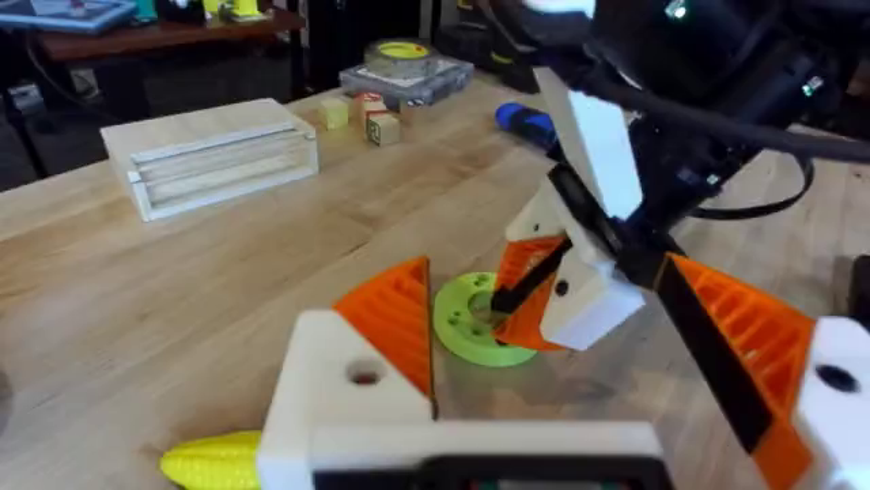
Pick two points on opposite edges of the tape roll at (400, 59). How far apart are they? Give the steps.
True size ≈ 10.6 cm
Edges: (366, 59), (435, 59)
Size in the image = 435 - 366 = 69 px
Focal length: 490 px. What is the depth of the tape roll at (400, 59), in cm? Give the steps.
Depth = focal length × true size / size in the image = 490 × 10.6 / 69 = 75.3 cm
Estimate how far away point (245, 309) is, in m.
0.388
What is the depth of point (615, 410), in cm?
34.0
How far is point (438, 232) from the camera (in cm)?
49.2
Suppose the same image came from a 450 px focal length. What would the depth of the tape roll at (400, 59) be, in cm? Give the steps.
Depth = focal length × true size / size in the image = 450 × 10.6 / 69 = 69.1 cm
